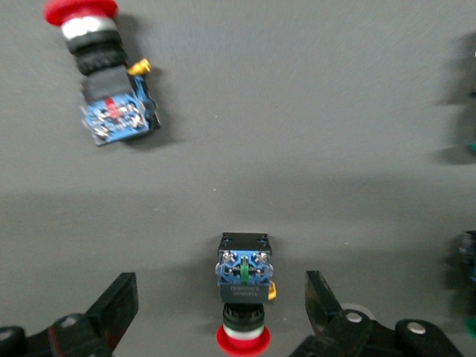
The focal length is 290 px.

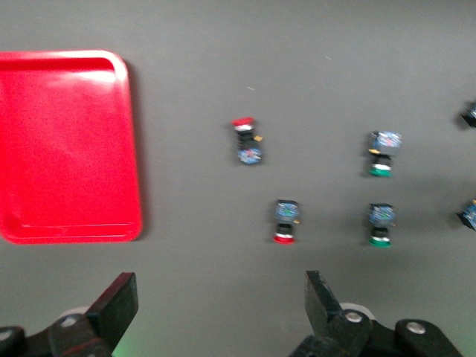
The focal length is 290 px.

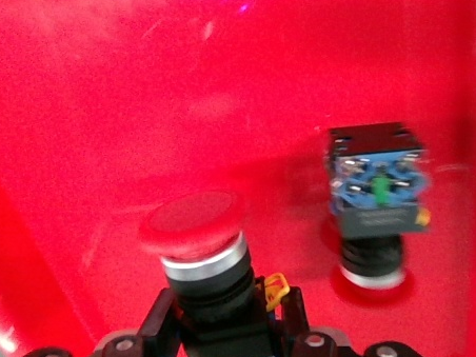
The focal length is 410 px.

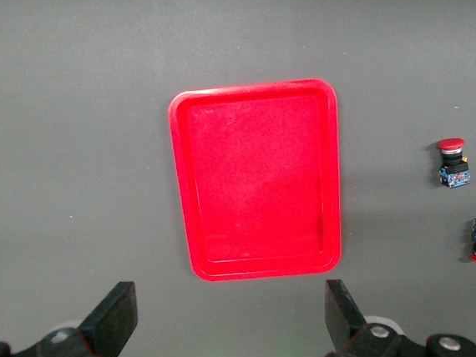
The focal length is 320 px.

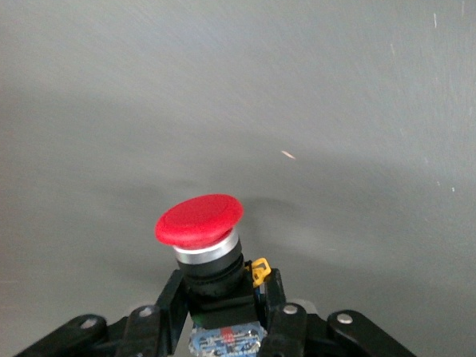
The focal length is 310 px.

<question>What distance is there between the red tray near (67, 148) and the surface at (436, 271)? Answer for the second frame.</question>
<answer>Roughly 0.748 m.</answer>
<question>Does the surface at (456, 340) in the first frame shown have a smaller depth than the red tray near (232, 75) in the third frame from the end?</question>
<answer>No.</answer>
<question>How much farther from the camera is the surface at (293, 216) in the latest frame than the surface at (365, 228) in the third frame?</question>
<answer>0.025 m.</answer>
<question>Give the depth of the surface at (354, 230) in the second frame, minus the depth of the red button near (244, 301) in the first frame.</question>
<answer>0.367 m.</answer>
